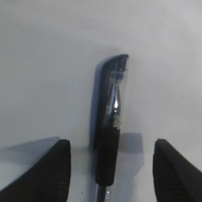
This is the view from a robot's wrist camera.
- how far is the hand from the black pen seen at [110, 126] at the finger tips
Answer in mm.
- About 16 mm straight-line.
